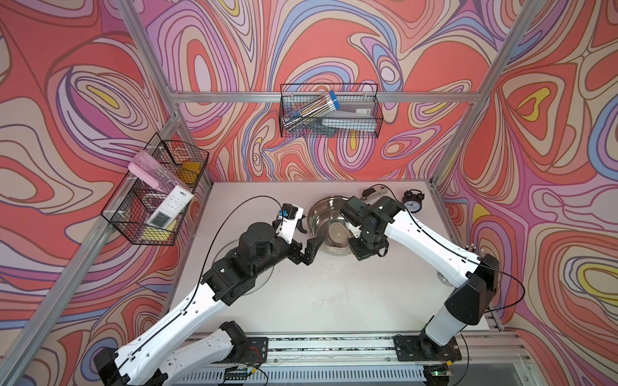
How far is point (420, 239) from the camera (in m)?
0.493
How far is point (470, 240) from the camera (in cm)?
100.7
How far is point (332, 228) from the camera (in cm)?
94.5
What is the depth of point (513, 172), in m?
0.773
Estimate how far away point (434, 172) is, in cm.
122.6
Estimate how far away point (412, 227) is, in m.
0.512
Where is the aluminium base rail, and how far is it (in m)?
(483, 358), 1.227 m
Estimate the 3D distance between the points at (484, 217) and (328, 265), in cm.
63.6
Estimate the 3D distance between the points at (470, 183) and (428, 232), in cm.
66.7
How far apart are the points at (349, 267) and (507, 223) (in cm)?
56.1
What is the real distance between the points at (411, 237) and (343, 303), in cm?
46.1
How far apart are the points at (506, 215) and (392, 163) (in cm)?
52.4
